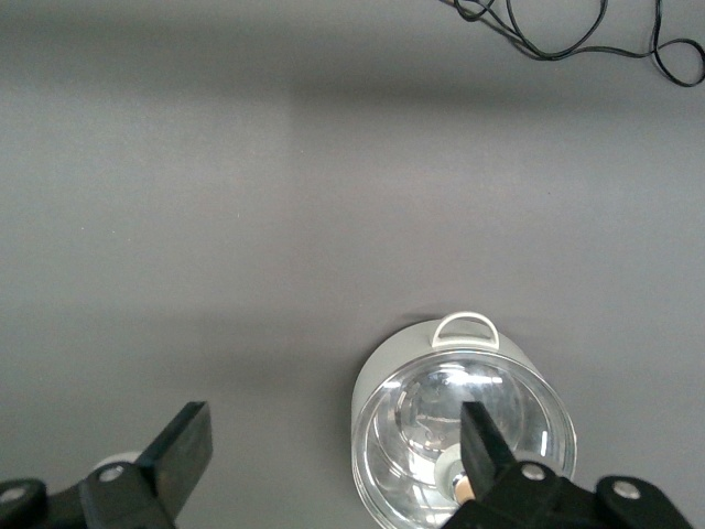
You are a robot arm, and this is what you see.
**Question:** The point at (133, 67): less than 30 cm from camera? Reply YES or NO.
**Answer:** NO.

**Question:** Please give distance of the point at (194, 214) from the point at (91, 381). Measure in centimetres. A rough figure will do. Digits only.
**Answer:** 28

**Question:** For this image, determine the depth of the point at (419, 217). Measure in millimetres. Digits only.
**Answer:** 556

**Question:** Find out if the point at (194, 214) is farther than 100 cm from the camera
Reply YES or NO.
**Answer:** NO.

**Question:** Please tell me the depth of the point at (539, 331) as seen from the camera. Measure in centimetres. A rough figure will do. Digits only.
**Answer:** 57

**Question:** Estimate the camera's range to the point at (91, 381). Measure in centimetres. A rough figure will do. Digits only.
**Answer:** 60

